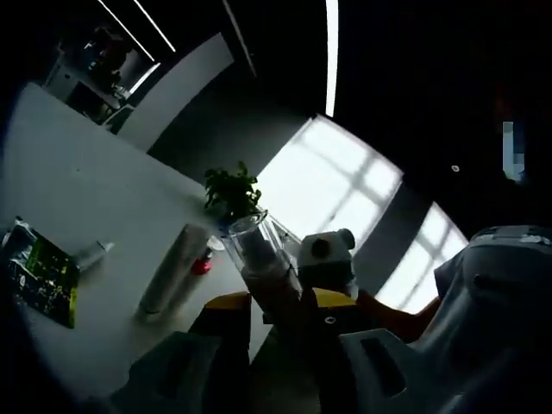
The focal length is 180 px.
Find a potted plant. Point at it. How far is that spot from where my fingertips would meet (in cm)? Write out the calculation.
Where the fingertips would meet: at (276, 277), depth ≈ 12.4 cm
Potted plant: at (230, 191), depth ≈ 100.2 cm
Forward = object depth - fingertip depth = 100.2 - 12.4 = 87.8 cm
Right of the fingertips ≈ -27.3 cm
Down from the fingertips ≈ -13.7 cm
Straight-line distance = √(forward² + right² + down²) = √(87.8² + (-27.3)² + (-13.7)²) = 93.0 cm
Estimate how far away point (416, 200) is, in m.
2.25
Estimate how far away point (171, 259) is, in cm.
16.8
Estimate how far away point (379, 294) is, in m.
2.09
